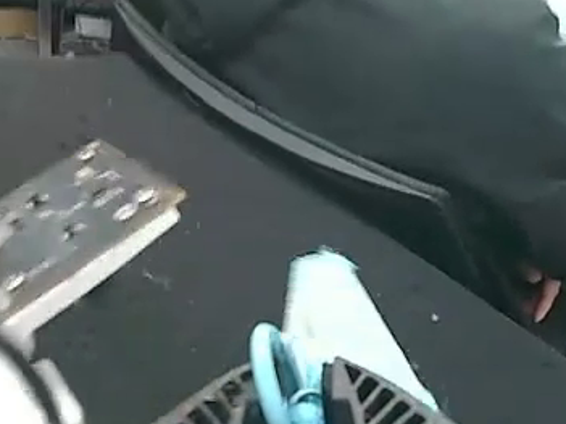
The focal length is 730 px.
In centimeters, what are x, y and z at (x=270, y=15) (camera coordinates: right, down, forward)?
(-1.0, -16.9, 64.5)

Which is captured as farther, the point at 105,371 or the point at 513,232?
the point at 513,232

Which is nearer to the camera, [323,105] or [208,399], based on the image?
[208,399]

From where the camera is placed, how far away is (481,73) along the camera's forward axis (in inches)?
22.71

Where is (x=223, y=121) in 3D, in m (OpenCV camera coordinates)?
(-0.050, -0.076, 0.636)

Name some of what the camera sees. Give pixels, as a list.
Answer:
- pouch [345, 323]

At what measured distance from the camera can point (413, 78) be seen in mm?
591

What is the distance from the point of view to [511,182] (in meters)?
0.60

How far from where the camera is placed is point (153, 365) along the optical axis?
15.12 inches

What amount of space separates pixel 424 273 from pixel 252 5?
29.3 centimetres

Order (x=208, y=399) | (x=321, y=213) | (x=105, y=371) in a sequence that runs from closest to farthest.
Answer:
1. (x=208, y=399)
2. (x=105, y=371)
3. (x=321, y=213)

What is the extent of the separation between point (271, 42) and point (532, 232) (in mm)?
283

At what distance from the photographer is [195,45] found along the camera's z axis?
69.9cm

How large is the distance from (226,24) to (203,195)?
8.15 inches

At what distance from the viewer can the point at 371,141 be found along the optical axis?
2.033 ft

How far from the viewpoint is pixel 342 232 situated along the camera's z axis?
0.53 meters

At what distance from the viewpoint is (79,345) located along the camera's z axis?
0.39m

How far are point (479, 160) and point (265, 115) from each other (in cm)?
18.5
